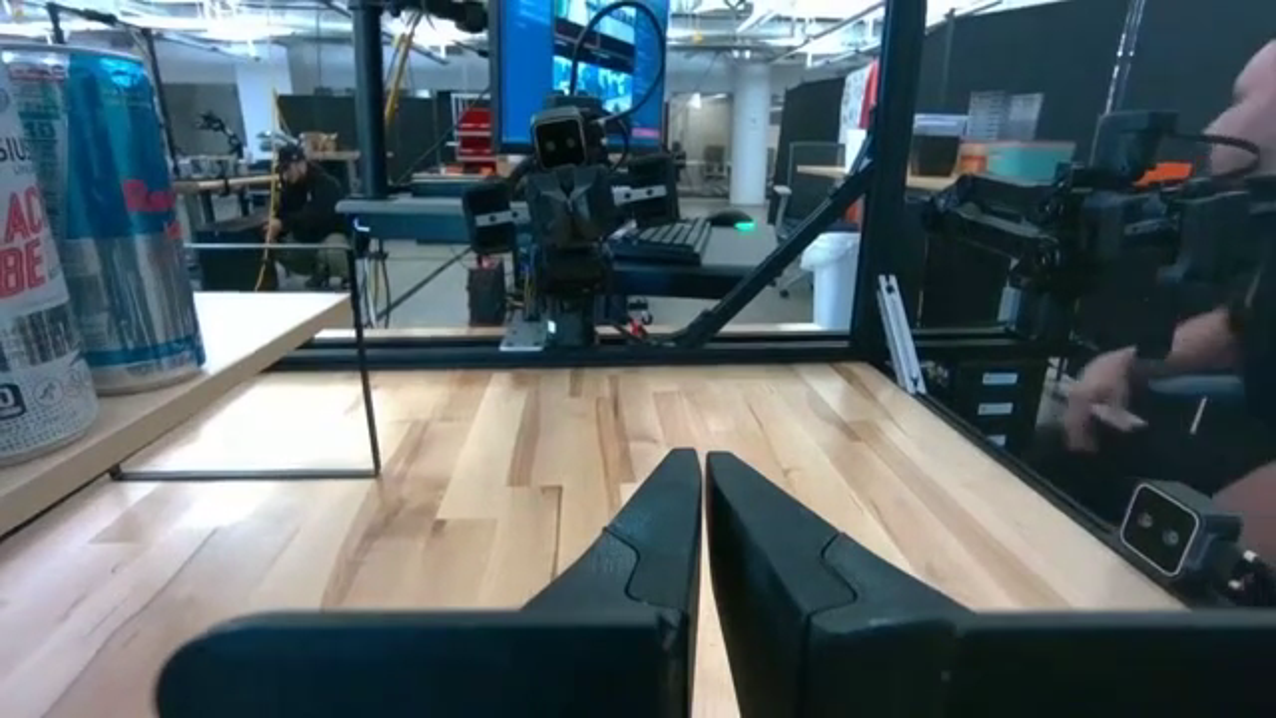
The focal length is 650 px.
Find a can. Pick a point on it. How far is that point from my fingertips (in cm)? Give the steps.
Where the fingertips would meet: pixel (703, 478), depth ≈ 11.0 cm
Can: pixel (82, 86), depth ≈ 24.4 cm
Ahead = object depth − fingertip depth = 24.4 − 11.0 = 13.4 cm
Right of the fingertips ≈ -22.4 cm
Down from the fingertips ≈ -12.6 cm
Total distance = √(ahead² + right² + down²) = √(13.4² + (-22.4)² + (-12.6)²) = 29.0 cm
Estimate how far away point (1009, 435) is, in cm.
84.1
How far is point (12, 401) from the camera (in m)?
0.206
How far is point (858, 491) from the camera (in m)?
0.494
